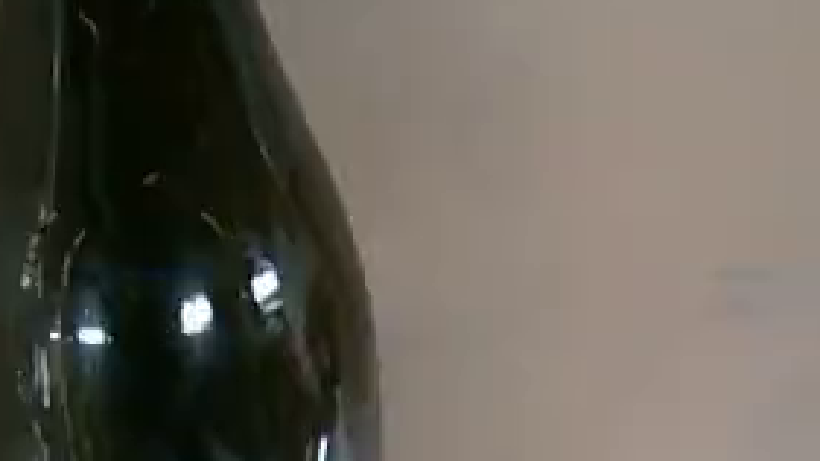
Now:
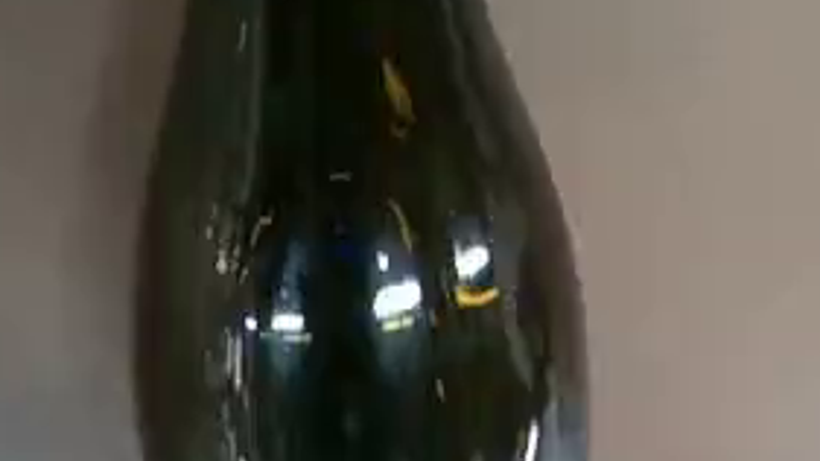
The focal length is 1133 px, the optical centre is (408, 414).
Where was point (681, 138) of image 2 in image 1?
[493, 171]
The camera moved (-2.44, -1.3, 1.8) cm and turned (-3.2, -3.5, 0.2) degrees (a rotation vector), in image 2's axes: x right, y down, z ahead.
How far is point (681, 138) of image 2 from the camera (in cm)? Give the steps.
Same point in image 1: (493, 171)
Lens distortion: small
Without the rotation = (493, 171) rotated by (3.2, 3.5, -0.2) degrees = (564, 102)
Shift in x = 564 - 681 = -117 px
Pixels from centre = 564 - 408 = 156 px
Depth = (focal length * move right - pixels from centre * move ahead) / shift = (1133 * (-2.44) - 156 * 1.8) / (-117) = (-2764.52 - 280.8) / (-117) = -3045.32 / (-117) = 26.0 cm
